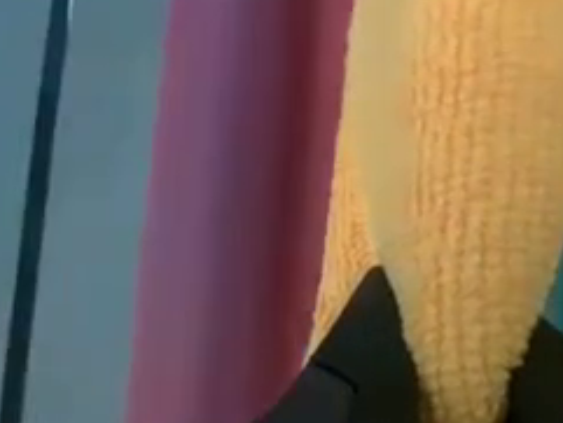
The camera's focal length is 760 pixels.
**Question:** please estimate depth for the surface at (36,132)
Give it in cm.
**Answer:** The surface at (36,132) sits about 173.7cm away.

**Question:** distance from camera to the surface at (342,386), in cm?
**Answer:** The depth is 7.0cm.

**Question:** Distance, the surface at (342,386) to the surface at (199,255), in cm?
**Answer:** Roughly 15.8cm in a straight line.

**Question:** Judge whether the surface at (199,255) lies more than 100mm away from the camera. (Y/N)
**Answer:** Y.

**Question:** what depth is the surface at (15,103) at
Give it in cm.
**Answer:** About 182.5cm.

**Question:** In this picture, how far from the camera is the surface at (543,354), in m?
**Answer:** It's 0.074m away.

